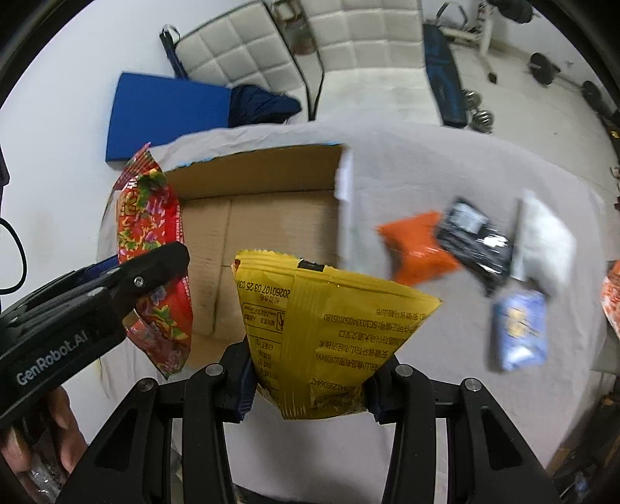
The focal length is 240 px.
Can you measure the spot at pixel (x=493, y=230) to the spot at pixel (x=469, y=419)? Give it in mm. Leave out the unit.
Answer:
296
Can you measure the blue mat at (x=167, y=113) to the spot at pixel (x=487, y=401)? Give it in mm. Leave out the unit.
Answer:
852
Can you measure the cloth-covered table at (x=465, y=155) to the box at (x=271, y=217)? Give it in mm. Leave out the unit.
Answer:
304
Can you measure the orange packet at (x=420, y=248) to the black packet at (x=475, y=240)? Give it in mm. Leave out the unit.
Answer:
86
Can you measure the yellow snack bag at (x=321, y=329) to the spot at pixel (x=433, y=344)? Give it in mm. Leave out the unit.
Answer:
262
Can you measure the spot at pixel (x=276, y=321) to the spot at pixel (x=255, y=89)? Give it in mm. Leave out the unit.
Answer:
915
